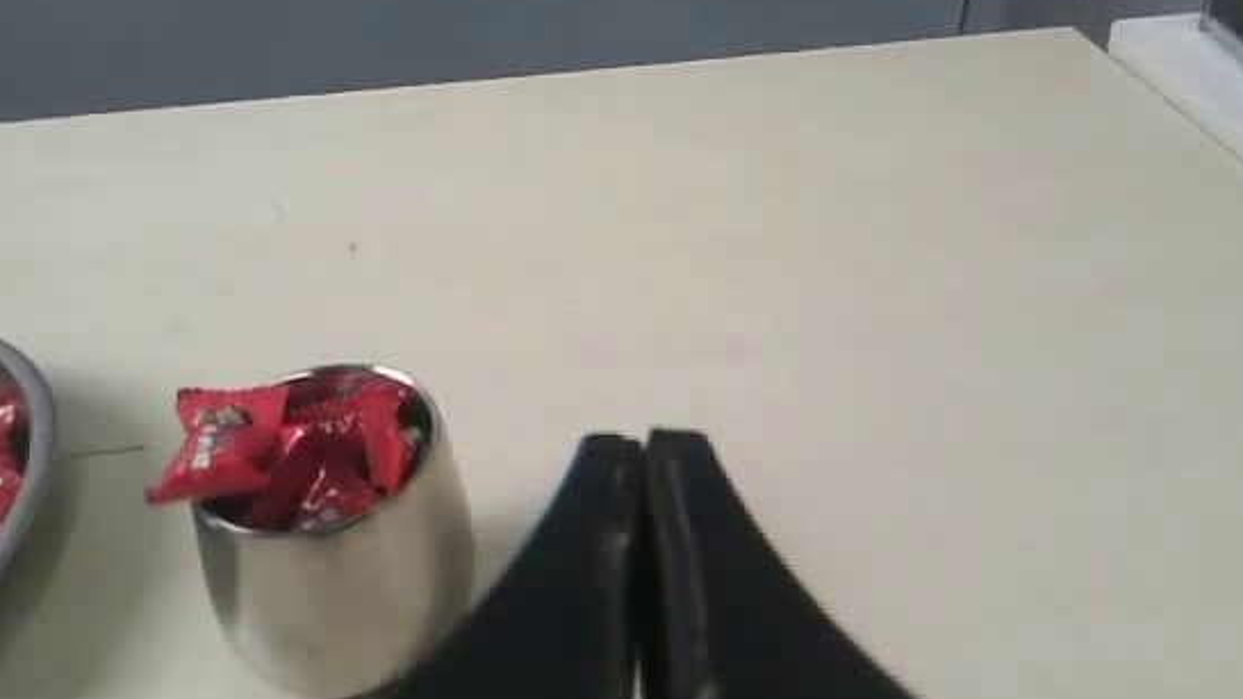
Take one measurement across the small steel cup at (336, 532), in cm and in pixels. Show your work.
Actual span ≈ 6.9 cm
Endpoints: (204, 560), (467, 505)
Apparent span = √((467 − 204)² + (560 − 505)²) = 269 px
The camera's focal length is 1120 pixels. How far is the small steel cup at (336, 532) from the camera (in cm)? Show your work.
Distance = focal length × actual span / apparent span = 1120 × 6.9 / 269 = 28.7 cm
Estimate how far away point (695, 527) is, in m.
0.094
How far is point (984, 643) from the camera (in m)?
0.336
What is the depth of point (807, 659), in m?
0.075
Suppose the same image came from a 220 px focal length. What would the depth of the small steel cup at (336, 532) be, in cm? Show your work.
Distance = focal length × actual span / apparent span = 220 × 6.9 / 269 = 5.6 cm
